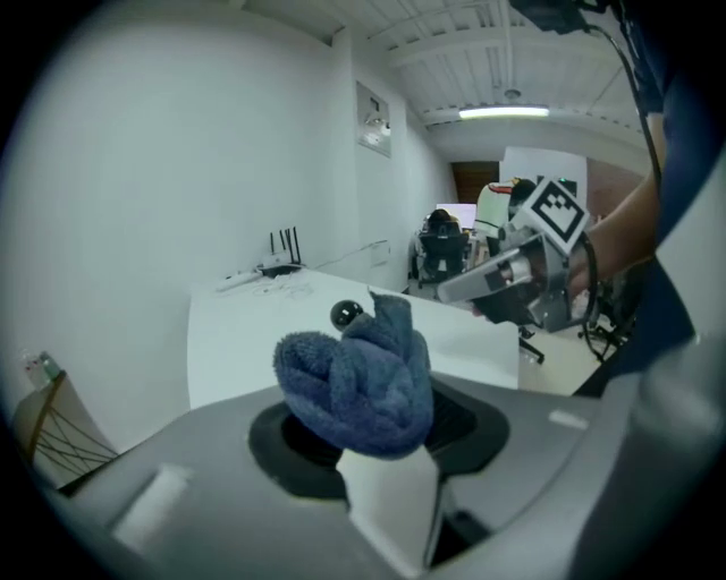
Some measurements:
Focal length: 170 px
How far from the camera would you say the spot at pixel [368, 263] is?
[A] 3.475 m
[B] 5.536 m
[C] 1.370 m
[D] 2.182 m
[C]
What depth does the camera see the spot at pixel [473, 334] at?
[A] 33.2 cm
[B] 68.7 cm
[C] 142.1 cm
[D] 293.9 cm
[A]
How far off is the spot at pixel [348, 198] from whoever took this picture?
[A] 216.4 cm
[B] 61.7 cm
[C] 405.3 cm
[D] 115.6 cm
[D]
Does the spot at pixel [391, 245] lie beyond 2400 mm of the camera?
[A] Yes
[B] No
[B]
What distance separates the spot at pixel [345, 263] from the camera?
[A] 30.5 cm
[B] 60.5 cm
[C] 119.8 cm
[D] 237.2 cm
[C]
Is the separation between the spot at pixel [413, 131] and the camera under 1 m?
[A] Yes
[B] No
[B]
